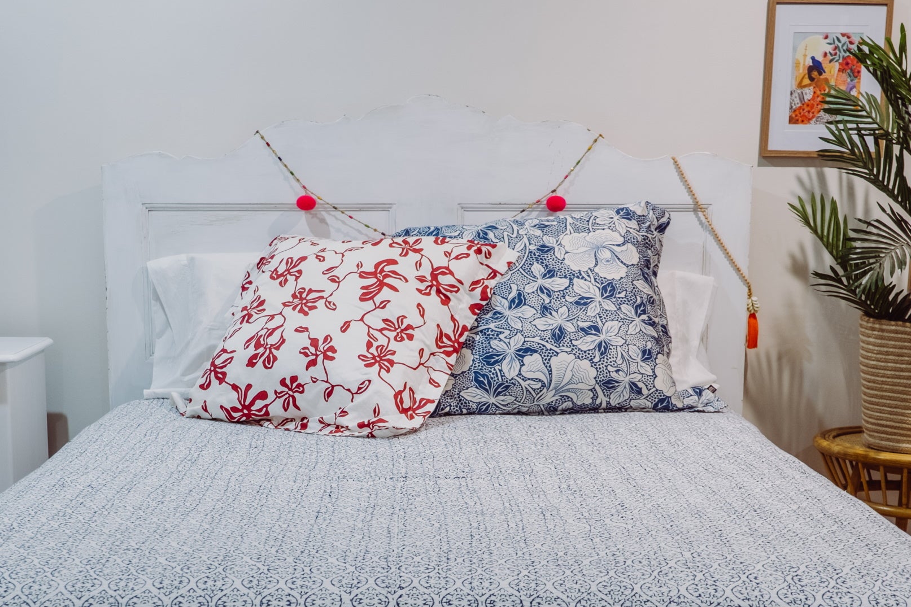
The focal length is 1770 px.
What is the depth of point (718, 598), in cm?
289.2
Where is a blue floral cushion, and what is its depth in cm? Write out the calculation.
Pixel: (569, 317)
Edges: (435, 407), (655, 276)
Size in the image = √((655 - 435)² + (407 - 276)²) = 256 px
True size ≈ 58.2 cm
Distance = focal length × true size / size in the image = 1770 × 58.2 / 256 = 402.4 cm
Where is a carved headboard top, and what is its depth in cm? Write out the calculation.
Pixel: (403, 193)
Edges: (107, 212), (750, 193)
Size in the image = √((750 - 107)² + (212 - 193)²) = 643 px
True size ≈ 158.1 cm
Distance = focal length × true size / size in the image = 1770 × 158.1 / 643 = 435.2 cm
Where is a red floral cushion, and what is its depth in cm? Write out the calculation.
Pixel: (348, 333)
Edges: (187, 410), (513, 260)
Size in the image = √((513 - 187)² + (410 - 260)²) = 359 px
True size ≈ 79.0 cm
Distance = focal length × true size / size in the image = 1770 × 79.0 / 359 = 389.5 cm
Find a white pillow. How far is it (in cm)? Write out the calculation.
Pixel: (190, 314)
Edges: (162, 397), (211, 254)
Size in the image = √((211 - 162)² + (397 - 254)²) = 151 px
True size ≈ 36.4 cm
Distance = focal length × true size / size in the image = 1770 × 36.4 / 151 = 426.7 cm
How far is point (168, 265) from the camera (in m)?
4.280
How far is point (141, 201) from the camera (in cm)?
433.3
